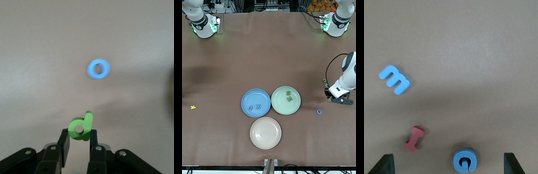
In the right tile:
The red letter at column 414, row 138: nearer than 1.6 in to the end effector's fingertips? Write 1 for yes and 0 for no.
0
